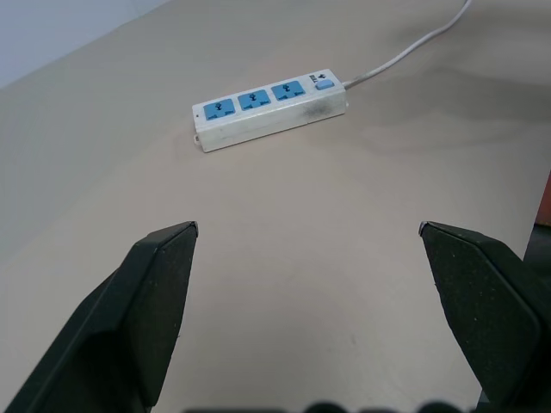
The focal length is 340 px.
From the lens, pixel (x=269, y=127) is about 38.2 cm away.
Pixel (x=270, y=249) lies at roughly 28.6 cm from the camera.
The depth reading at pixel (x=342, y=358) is 22.1 cm.
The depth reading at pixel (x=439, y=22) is 49.7 cm.
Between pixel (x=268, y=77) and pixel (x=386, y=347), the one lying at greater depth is pixel (x=268, y=77).
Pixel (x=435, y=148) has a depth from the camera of 33.4 cm.
